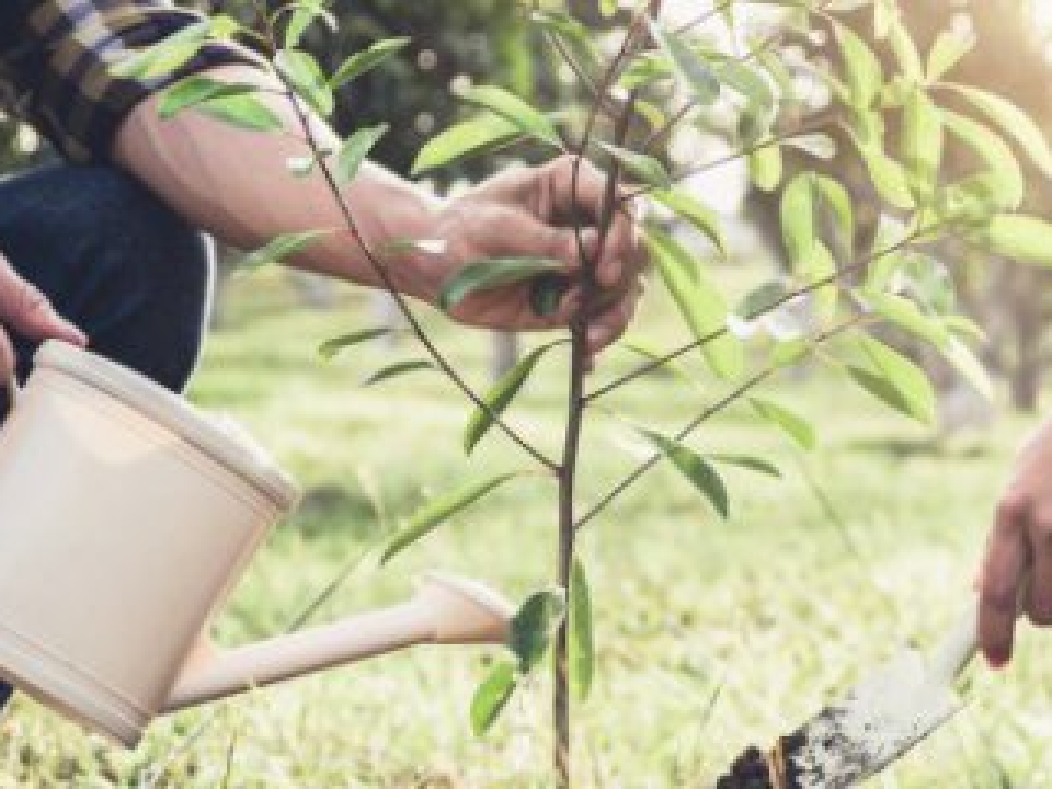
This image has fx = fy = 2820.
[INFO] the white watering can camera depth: 1.44 meters
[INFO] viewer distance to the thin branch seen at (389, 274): 1.66 meters
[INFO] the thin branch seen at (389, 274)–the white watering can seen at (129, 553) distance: 0.29 meters
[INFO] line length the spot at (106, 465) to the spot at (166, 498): 0.03 meters
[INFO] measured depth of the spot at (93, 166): 1.71 meters
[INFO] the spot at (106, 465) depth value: 1.43 meters
